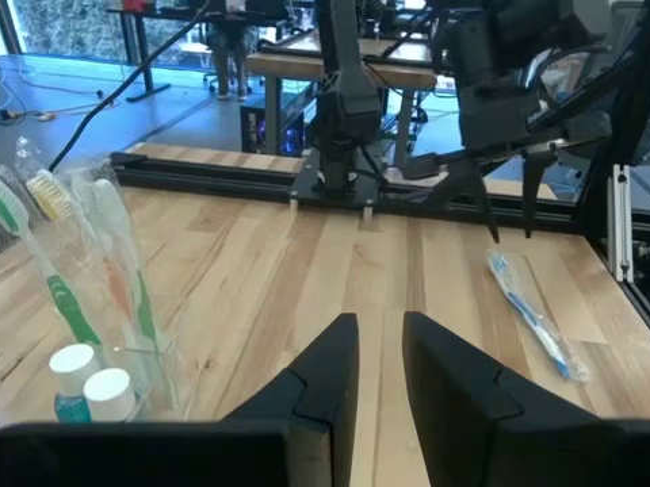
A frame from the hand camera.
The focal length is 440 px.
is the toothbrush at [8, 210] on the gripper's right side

no

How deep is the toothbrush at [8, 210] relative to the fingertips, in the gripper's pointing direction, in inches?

4.8 inches

